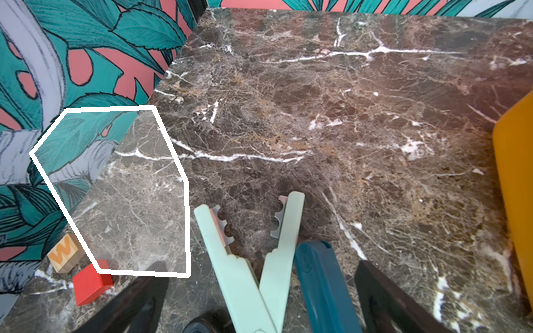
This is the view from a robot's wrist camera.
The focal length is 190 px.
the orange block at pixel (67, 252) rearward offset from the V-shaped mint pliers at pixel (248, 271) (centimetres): 4
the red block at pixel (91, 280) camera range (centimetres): 21
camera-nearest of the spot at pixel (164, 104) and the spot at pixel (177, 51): spot at pixel (164, 104)
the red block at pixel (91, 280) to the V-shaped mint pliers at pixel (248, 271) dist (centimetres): 17
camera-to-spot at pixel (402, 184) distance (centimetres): 22
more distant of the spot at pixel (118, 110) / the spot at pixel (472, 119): spot at pixel (118, 110)
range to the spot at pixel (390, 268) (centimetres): 19
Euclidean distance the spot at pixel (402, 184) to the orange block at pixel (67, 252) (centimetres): 39
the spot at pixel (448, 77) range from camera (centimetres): 27
